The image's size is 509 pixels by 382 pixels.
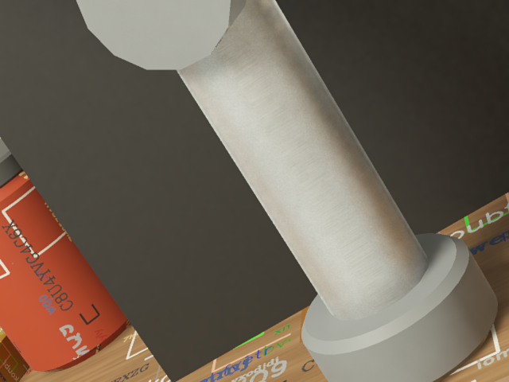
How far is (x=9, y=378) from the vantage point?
2.545 ft

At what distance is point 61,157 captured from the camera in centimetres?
60.6

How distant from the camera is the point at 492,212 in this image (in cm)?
61.4

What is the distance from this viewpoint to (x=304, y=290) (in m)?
0.635

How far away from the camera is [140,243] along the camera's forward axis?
622mm

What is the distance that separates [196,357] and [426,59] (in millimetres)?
199

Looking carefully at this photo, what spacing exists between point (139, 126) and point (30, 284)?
6.71 inches

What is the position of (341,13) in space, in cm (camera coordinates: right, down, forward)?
(4.3, -8.7, 59.1)

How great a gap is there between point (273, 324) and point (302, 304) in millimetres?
19

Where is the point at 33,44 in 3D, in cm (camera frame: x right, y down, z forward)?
(-10.8, -7.2, 58.7)

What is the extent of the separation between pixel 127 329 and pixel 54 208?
16.4cm

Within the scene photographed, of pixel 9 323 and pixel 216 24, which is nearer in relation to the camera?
pixel 216 24

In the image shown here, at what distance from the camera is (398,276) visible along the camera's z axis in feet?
1.654

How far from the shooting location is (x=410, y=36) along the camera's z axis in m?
0.596

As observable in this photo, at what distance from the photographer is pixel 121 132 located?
603mm

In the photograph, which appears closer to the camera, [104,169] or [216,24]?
[216,24]

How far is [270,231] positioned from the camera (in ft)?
2.047

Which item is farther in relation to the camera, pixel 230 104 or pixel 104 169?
pixel 104 169

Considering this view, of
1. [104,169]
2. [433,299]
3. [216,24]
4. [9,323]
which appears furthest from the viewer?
[9,323]

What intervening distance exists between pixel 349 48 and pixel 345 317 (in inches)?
5.85

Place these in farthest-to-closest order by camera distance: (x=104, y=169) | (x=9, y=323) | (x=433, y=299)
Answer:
(x=9, y=323), (x=104, y=169), (x=433, y=299)

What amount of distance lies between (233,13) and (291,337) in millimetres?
219

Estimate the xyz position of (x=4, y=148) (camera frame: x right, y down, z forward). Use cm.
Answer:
(-15.3, -2.6, 73.8)
